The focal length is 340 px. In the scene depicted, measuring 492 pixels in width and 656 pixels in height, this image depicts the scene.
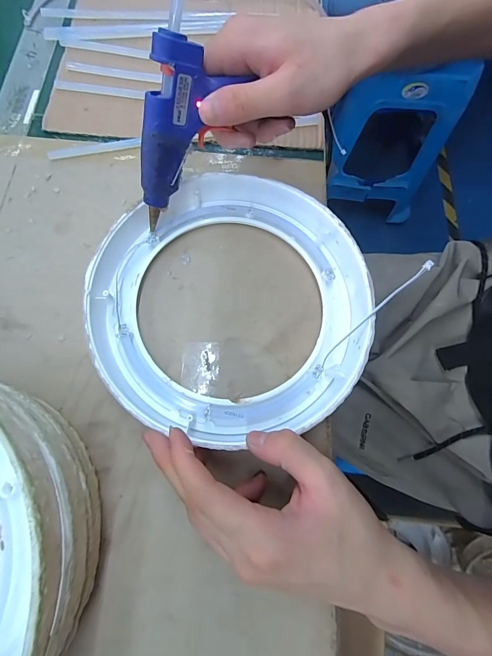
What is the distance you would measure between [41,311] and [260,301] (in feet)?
0.60

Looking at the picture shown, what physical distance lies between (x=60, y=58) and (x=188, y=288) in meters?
0.30

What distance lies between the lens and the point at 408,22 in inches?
8.17

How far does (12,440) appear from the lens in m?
0.17

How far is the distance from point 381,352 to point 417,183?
2.901ft

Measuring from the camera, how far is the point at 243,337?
0.28 m

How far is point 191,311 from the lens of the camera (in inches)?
11.15

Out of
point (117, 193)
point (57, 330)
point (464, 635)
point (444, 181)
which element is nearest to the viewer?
point (464, 635)

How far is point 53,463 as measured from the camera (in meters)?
0.18

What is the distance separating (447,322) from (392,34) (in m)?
0.29

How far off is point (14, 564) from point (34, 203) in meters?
0.28

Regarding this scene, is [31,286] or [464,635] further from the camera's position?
[31,286]

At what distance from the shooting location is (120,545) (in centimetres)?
24.1

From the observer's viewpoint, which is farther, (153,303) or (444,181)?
(444,181)

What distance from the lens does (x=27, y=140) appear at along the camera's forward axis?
1.014ft

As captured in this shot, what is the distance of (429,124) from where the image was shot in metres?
1.03

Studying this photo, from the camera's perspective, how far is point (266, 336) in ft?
0.93

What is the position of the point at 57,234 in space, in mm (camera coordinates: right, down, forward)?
(-169, -85, 290)

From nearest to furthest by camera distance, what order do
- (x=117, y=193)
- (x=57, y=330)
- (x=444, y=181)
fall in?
(x=57, y=330), (x=117, y=193), (x=444, y=181)

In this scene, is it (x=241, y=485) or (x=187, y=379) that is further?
(x=187, y=379)

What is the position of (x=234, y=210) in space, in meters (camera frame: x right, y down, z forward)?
(-0.011, -0.106, 0.294)

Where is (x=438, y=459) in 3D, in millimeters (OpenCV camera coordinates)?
(207, 139, 383)

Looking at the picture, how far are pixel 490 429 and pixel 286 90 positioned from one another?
0.38 metres
